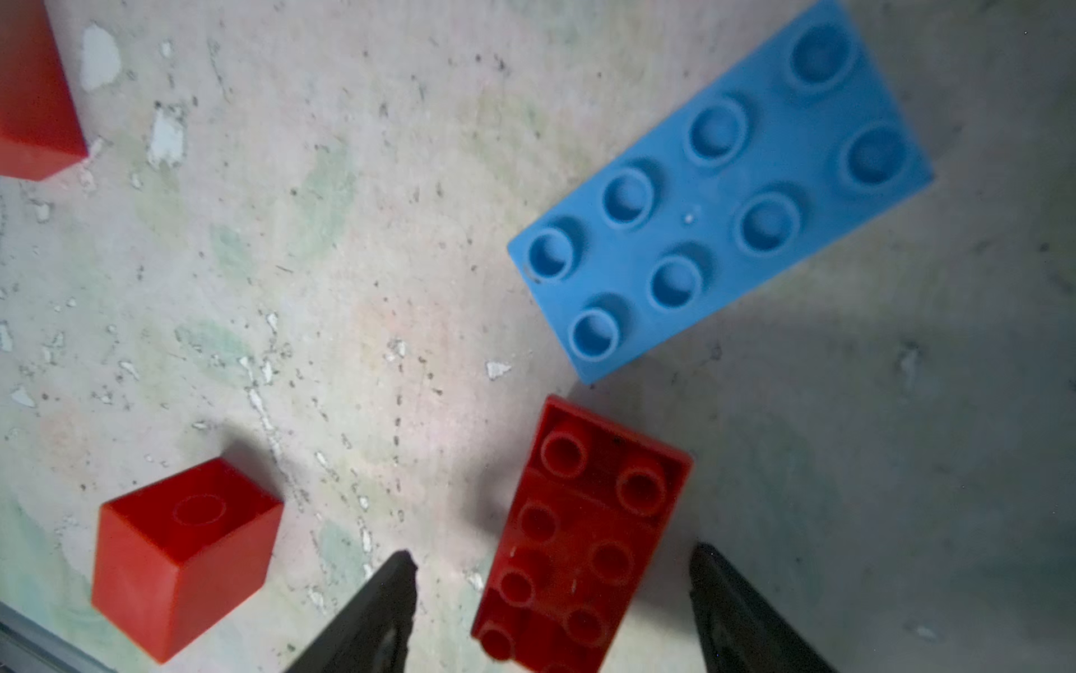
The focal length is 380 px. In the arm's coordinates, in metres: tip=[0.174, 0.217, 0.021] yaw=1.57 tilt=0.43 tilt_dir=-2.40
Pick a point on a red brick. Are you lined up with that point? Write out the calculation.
Red brick: at (581, 525)
Where the gripper would land: (545, 564)
Error right in the image ≈ 0.010 m
Error up in the image ≈ 0.017 m
Image right, in the arm's axes = (cos(yaw), sin(yaw)) = (cos(1.57), sin(1.57)) = (0.001, 1.000)
Image up, in the arm's axes = (-sin(yaw), cos(yaw)) = (-1.000, 0.001)
Move = error right × image right + error up × image up = 0.010 × (0.001, 1.000) + 0.017 × (-1.000, 0.001) = (-0.017, 0.010) m
Goal = tip + move = (0.174, 0.217) + (-0.017, 0.010) = (0.157, 0.227) m
Length of the move = √((-0.017)² + 0.010²) = 0.01972 m
Lined up (within 0.02 m)? 0.01972 < 0.02, so yes
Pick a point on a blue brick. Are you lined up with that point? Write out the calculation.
Blue brick: at (722, 193)
Where the gripper would land: (545, 564)
Error right in the image ≈ 0.033 m
Error up in the image ≈ 0.079 m
Image right, in the arm's axes = (cos(yaw), sin(yaw)) = (cos(1.57), sin(1.57)) = (0.001, 1.000)
Image up, in the arm's axes = (-sin(yaw), cos(yaw)) = (-1.000, 0.001)
Move = error right × image right + error up × image up = 0.033 × (0.001, 1.000) + 0.079 × (-1.000, 0.001) = (-0.079, 0.033) m
Goal = tip + move = (0.174, 0.217) + (-0.079, 0.033) = (0.095, 0.250) m
Length of the move = √((-0.079)² + 0.033²) = 0.086 m
Lined up (within 0.02 m)? 0.086 ≥ 0.02, so no
